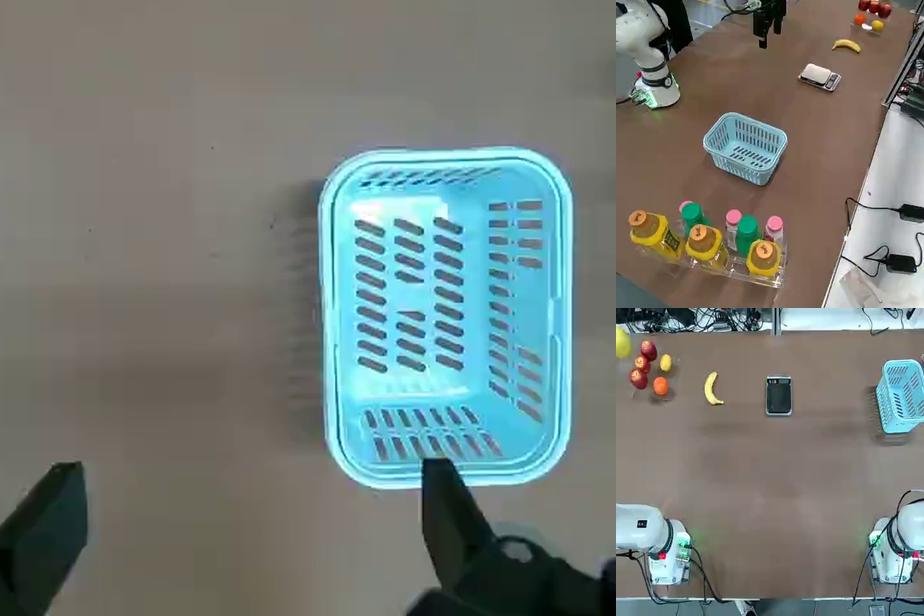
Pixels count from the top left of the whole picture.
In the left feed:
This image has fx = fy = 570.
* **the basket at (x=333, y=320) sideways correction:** 4.2 cm to the right
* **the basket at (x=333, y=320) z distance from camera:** 46.2 cm
